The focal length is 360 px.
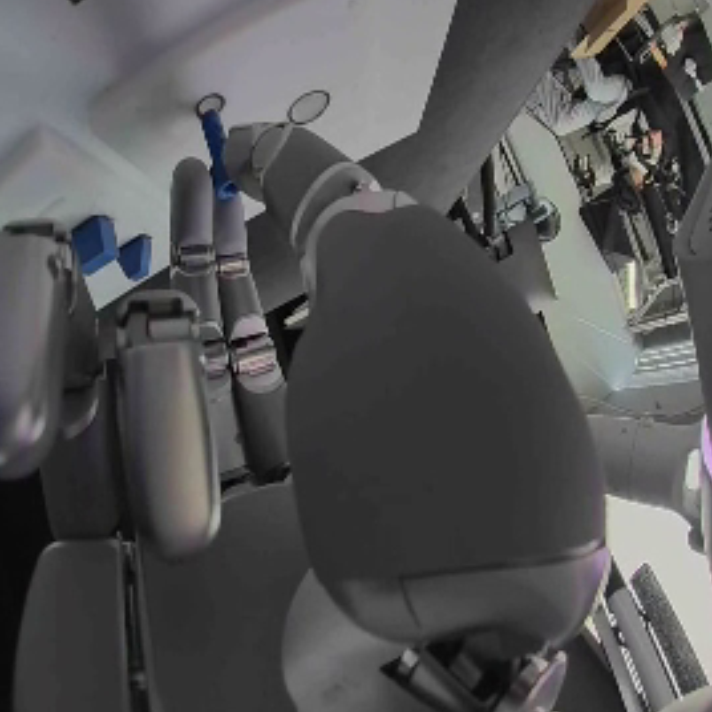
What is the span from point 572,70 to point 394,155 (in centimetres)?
274.6

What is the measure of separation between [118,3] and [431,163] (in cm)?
33.4

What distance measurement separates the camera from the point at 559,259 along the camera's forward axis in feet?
10.585

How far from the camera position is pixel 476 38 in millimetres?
174

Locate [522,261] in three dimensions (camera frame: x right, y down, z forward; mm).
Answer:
(803, -335, 1592)

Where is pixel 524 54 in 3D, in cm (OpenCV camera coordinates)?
(13.6, -17.7, 21.6)

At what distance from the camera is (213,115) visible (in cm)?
11.1

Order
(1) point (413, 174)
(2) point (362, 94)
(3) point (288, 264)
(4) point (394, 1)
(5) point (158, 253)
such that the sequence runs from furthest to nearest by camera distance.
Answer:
(3) point (288, 264), (1) point (413, 174), (5) point (158, 253), (2) point (362, 94), (4) point (394, 1)

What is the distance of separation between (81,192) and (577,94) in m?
2.957

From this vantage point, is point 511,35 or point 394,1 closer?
point 394,1

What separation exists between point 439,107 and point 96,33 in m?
0.237

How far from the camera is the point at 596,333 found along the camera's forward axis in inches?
132.58

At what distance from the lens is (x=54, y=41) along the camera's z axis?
0.194ft

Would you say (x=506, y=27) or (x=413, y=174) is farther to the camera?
(x=413, y=174)

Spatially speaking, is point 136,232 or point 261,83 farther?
point 136,232

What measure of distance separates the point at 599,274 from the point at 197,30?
4.065 m

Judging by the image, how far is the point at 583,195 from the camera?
9.285ft

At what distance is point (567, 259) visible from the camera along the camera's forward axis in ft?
10.567

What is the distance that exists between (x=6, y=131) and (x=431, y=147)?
1.055ft

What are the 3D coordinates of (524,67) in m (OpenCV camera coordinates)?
(0.146, -0.183, 0.237)

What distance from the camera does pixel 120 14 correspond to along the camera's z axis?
66mm

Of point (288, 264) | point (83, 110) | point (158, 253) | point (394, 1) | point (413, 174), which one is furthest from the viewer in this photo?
point (288, 264)

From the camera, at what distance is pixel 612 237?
2.723 metres
